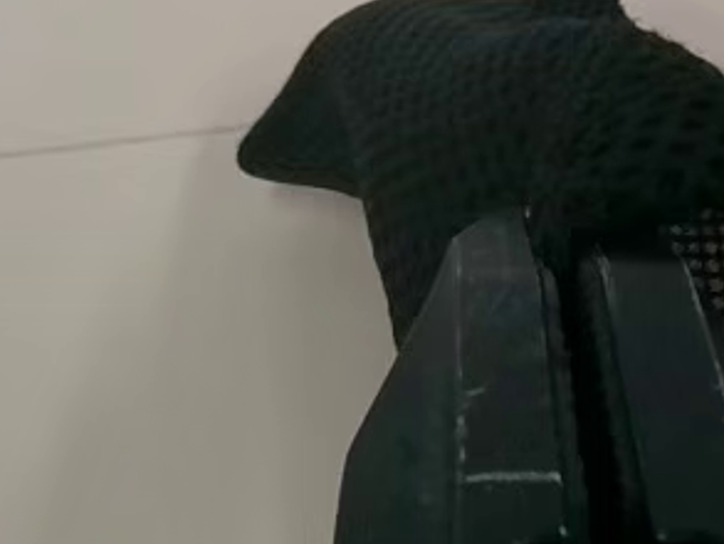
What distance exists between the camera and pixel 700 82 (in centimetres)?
9.1

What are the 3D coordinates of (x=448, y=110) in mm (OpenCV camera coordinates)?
(11, -21, 124)

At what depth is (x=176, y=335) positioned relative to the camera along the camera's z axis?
0.19 meters

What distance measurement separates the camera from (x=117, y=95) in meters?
0.24

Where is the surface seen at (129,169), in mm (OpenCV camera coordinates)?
(-52, -24, 225)

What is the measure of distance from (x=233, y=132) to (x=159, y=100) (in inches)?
0.98

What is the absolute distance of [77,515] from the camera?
0.17m

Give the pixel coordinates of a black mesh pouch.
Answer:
(700, 208)

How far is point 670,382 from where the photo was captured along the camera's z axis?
0.07 metres

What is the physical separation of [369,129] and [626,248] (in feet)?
0.23

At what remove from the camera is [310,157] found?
19.1 centimetres

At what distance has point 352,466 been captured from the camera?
0.215 feet

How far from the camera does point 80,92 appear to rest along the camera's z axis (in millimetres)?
247

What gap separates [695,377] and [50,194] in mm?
185
